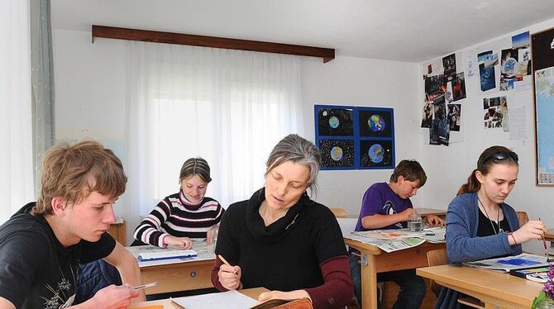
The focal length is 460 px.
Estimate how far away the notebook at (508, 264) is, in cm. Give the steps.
Endpoints: (462, 264), (553, 261)
Actual size ≈ 40.3 cm
Size in pixels = √((553 - 462)² + (264 - 261)²) = 91 px
Depth = focal length · actual size / size in pixels = 460 · 40.3 / 91 = 203.7 cm
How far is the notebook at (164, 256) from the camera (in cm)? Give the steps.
Endpoints: (137, 257), (197, 253)
Actual size ≈ 31.4 cm
Size in pixels = √((197 - 137)² + (257 - 253)²) = 60 px
Depth = focal length · actual size / size in pixels = 460 · 31.4 / 60 = 240.7 cm
